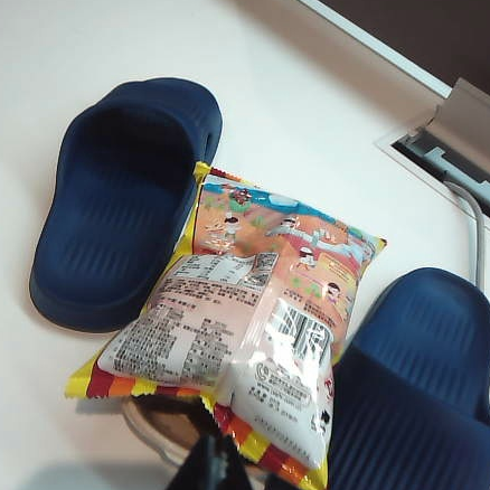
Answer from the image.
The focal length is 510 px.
- How far forward must the end effector still travel before its fingertips draw even with the bag located at (243,329) in centimetres? Number only.
= 13.4
- How far forward must the end effector still travel before its fingertips draw even with the box located at (148,426) in centimetres? Number only.
= 11.8
- Work out how far left or right the box located at (148,426) is from the claw. Report lengths in centimetres.
= left by 5.3
